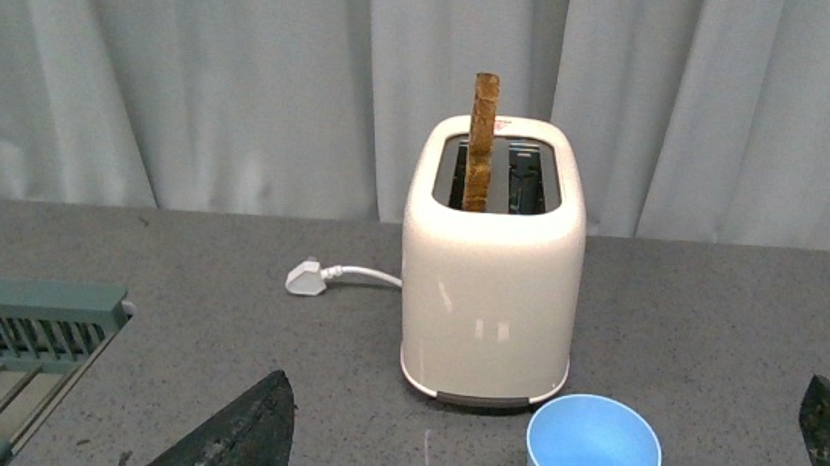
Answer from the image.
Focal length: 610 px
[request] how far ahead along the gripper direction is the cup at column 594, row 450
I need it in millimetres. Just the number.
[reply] 212
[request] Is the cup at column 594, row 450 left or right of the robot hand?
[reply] right
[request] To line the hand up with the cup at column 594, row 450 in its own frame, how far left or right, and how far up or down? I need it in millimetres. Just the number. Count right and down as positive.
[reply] [62, 224]
